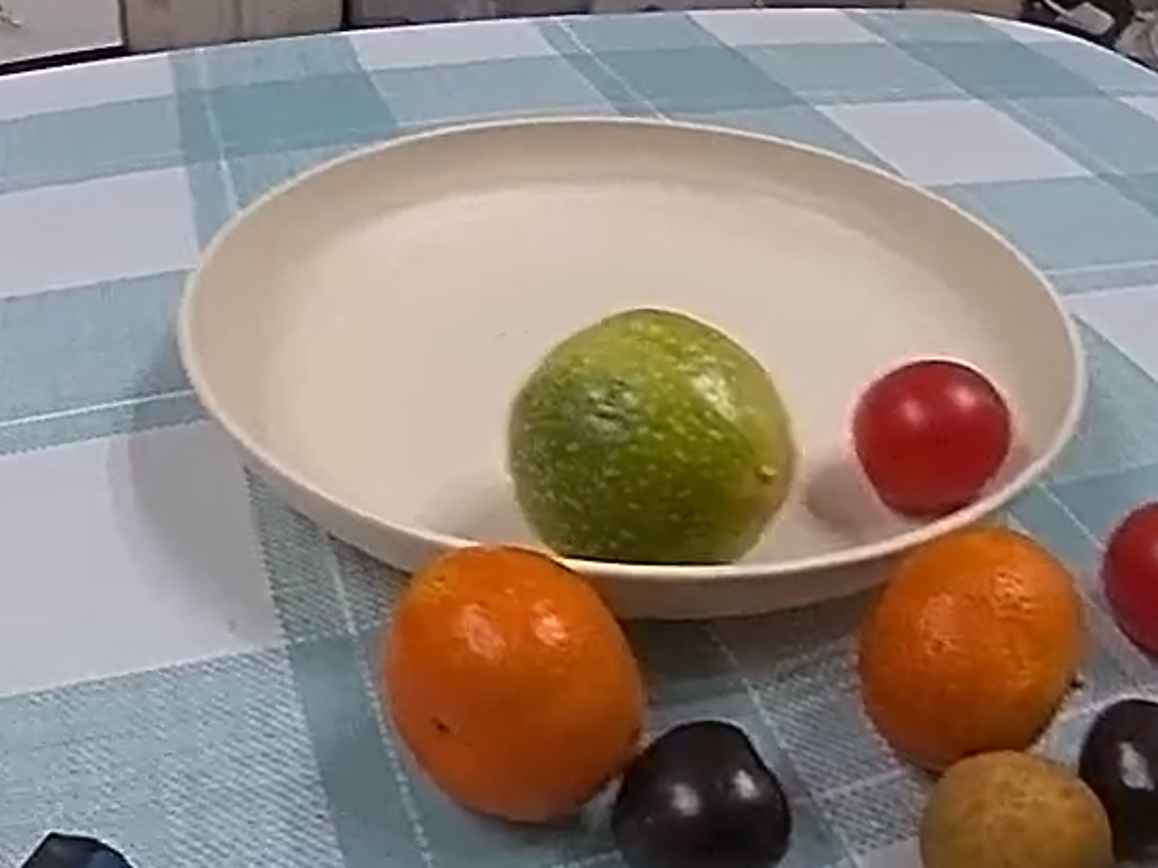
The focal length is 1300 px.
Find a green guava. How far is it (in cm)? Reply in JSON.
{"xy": [650, 434], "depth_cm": 20.8}
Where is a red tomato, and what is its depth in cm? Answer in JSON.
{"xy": [932, 434], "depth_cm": 24.8}
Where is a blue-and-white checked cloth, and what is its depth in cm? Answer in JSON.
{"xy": [72, 633], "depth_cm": 22.1}
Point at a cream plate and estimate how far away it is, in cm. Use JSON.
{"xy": [366, 255], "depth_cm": 32.2}
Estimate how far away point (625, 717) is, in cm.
18.5
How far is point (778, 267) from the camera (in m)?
0.34
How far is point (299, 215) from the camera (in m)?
0.31
